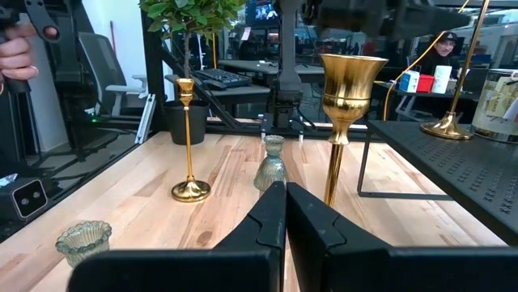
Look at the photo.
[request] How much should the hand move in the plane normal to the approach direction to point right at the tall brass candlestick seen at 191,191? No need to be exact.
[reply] Go 5 inches left and 7 inches down.
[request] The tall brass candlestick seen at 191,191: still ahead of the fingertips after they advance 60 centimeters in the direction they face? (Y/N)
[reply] N
